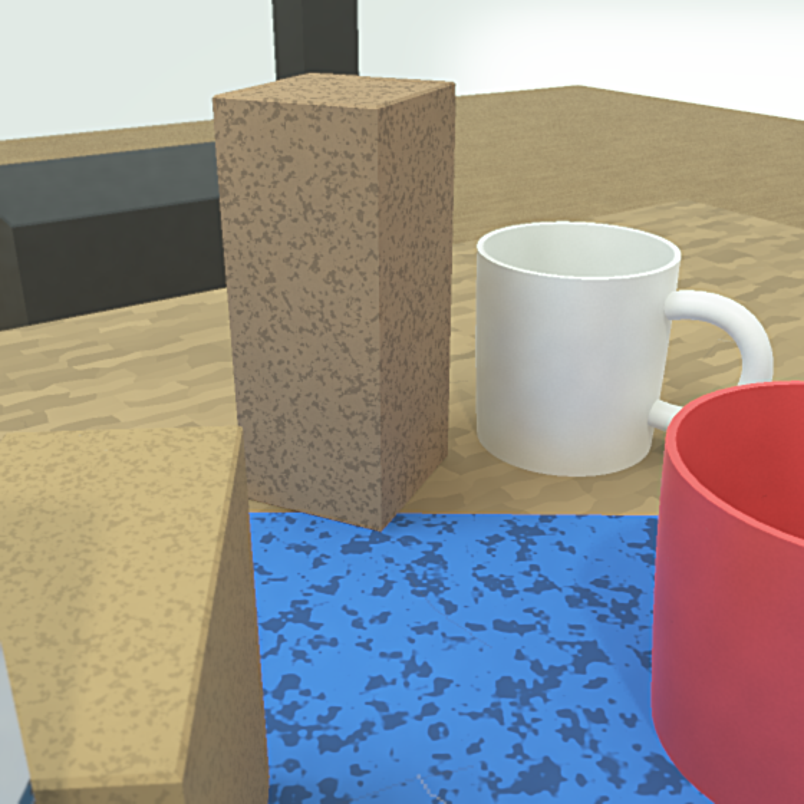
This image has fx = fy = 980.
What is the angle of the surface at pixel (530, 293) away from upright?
roughly 0 degrees

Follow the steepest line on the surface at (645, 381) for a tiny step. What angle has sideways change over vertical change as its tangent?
roughly 2 degrees

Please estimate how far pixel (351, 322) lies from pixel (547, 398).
roughly 8.5 centimeters

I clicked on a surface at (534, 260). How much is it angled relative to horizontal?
roughly 89 degrees

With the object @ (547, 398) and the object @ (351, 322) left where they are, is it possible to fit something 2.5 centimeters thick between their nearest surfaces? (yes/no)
no

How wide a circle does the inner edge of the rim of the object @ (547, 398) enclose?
roughly 6.8 centimeters

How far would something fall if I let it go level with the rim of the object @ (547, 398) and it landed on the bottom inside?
roughly 7.2 centimeters

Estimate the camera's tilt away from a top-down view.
roughly 65 degrees

